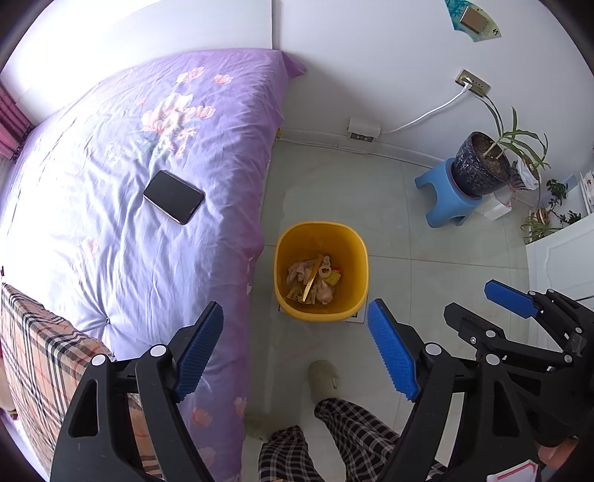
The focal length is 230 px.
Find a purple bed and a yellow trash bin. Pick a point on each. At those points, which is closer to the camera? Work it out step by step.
Purple bed: at (130, 185), depth ≈ 43.4 cm
Yellow trash bin: at (354, 241), depth ≈ 53.6 cm
Compare the depths: 43.4 < 53.6
Closer: purple bed
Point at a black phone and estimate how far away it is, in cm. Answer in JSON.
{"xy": [174, 201], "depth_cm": 41.5}
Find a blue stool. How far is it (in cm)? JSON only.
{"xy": [445, 200], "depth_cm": 81.4}
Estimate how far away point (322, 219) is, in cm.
94.1
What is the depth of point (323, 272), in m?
0.675
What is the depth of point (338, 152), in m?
1.046
